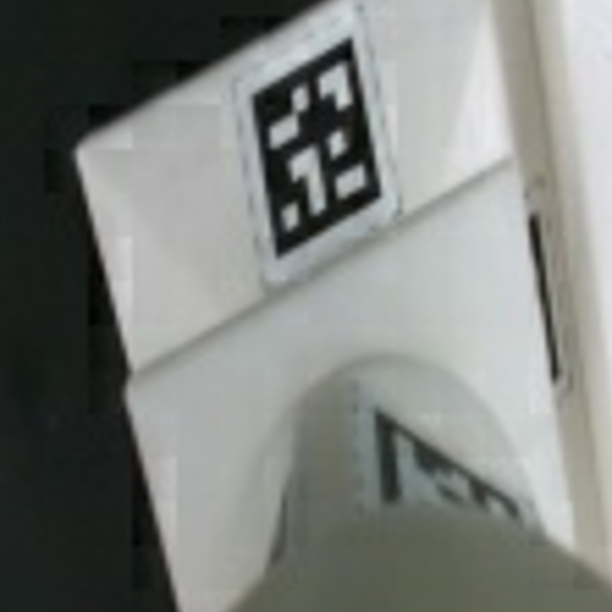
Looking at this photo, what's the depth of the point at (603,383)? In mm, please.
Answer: 153 mm
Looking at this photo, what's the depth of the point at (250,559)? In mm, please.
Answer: 121 mm
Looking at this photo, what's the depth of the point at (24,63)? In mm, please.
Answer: 176 mm
